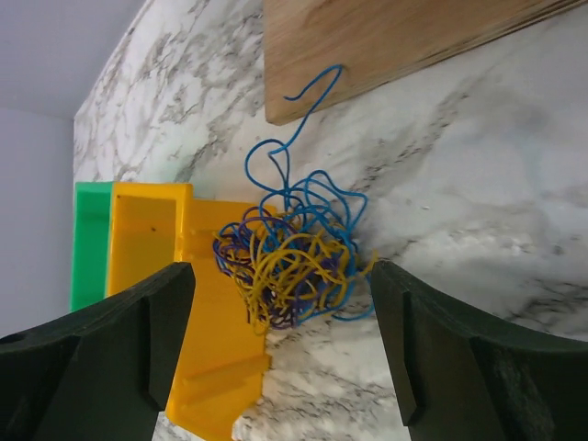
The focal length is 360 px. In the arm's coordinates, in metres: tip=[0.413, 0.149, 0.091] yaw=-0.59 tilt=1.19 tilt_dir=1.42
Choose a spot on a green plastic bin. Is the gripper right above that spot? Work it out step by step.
Green plastic bin: at (93, 230)
Spot straight below the gripper: (384, 268)
Offset right in the picture ≈ -0.307 m
Offset up in the picture ≈ 0.043 m
Picture right, in the arm's axes = (cos(yaw), sin(yaw)) = (cos(-0.59), sin(-0.59)) = (0.831, -0.556)
Picture up, in the arm's axes = (-sin(yaw), cos(yaw)) = (0.556, 0.831)
Move = offset right × picture right + offset up × picture up = -0.307 × (0.831, -0.556) + 0.043 × (0.556, 0.831) = (-0.231, 0.206) m
Target = tip + move = (0.413, 0.149) + (-0.231, 0.206) = (0.182, 0.355) m
Distance to move = √((-0.231)² + 0.206²) = 0.310 m
Lined up (within 0.02 m)? 0.310 ≥ 0.02, so no
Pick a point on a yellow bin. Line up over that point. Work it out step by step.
Yellow bin: at (162, 227)
Spot straight below the gripper: (384, 268)
Offset right in the picture ≈ -0.187 m
Offset up in the picture ≈ 0.037 m
Picture right, in the arm's axes = (cos(yaw), sin(yaw)) = (cos(-0.59), sin(-0.59)) = (0.831, -0.556)
Picture up, in the arm's axes = (-sin(yaw), cos(yaw)) = (0.556, 0.831)
Move = offset right × picture right + offset up × picture up = -0.187 × (0.831, -0.556) + 0.037 × (0.556, 0.831) = (-0.135, 0.135) m
Target = tip + move = (0.413, 0.149) + (-0.135, 0.135) = (0.278, 0.284) m
Distance to move = √((-0.135)² + 0.135²) = 0.191 m
Lined up before moving (within 0.02 m)? 0.191 ≥ 0.02, so no
